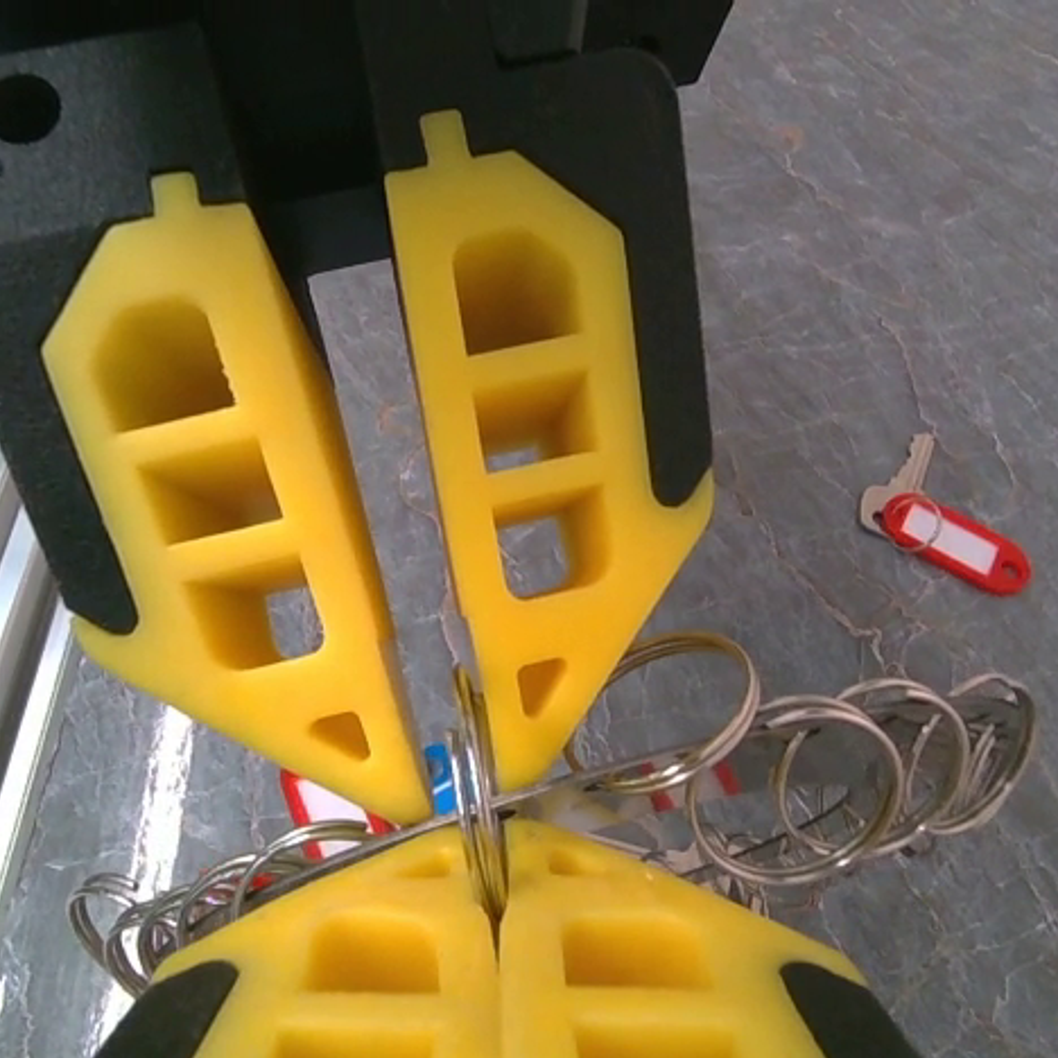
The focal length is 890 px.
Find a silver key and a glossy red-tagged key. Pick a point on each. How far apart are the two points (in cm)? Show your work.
Silver key: pixel (921, 451), depth ≈ 31.3 cm
Glossy red-tagged key: pixel (941, 536), depth ≈ 28.5 cm
Offset in the image plane ≈ 3.1 cm
Depth offset = 31.3 − 28.5 = 2.8 cm
Total distance = √(offset in the image plane² + depth offset²) = √(3.1² + 2.8²) = 4.2 cm
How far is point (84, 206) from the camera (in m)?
0.074
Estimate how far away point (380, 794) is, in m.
0.088
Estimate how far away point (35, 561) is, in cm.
28.4
